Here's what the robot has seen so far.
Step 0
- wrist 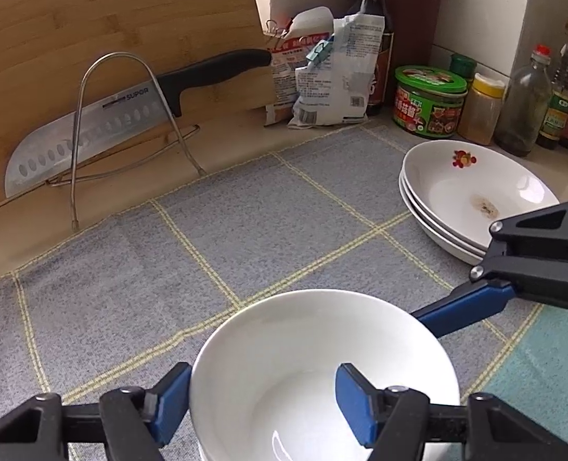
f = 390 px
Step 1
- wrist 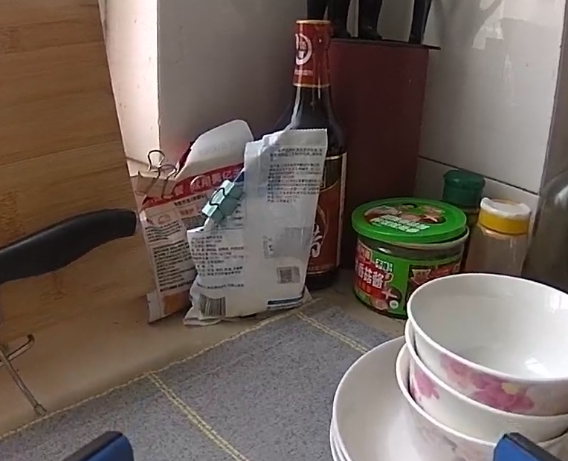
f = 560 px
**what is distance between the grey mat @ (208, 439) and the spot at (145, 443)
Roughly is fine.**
41 mm

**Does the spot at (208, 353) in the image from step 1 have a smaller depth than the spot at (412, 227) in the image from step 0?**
No

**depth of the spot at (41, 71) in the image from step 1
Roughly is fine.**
363 mm

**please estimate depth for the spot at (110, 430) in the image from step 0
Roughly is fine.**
73 mm

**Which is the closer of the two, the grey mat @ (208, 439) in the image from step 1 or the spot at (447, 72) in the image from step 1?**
The grey mat @ (208, 439) in the image from step 1

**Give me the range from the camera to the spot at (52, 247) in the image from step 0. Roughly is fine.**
314 mm

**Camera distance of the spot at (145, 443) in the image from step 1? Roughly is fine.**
318 mm

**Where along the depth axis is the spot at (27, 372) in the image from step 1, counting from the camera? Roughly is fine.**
383 mm

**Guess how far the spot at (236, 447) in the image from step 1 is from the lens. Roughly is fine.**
319 mm

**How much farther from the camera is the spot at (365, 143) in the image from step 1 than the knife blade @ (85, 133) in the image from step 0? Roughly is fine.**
201 mm

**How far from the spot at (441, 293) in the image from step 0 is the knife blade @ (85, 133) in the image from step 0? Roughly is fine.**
339 mm

